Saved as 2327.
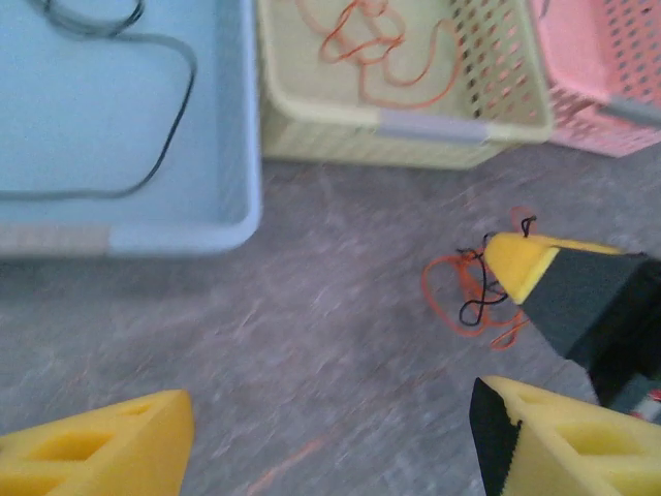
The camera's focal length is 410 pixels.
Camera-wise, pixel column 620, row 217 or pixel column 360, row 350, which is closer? pixel column 360, row 350
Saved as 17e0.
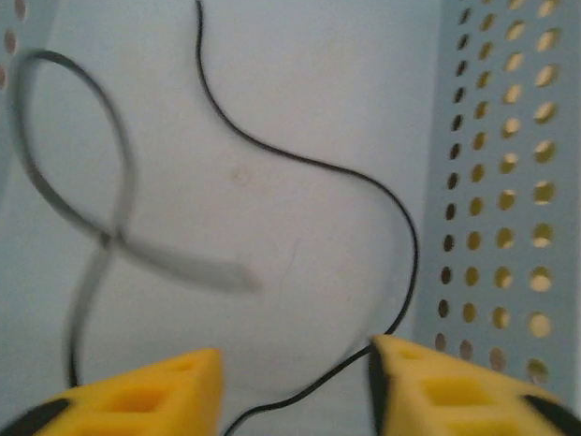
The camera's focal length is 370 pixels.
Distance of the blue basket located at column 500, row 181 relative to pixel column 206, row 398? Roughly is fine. about 5 inches
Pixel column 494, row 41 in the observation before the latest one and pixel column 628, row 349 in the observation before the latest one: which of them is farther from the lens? pixel column 494, row 41 in the observation before the latest one
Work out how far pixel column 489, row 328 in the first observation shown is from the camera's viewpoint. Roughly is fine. about 13 inches
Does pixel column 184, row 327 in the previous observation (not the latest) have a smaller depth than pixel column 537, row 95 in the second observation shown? no
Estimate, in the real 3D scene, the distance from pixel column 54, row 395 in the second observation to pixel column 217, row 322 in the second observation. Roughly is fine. about 3 inches
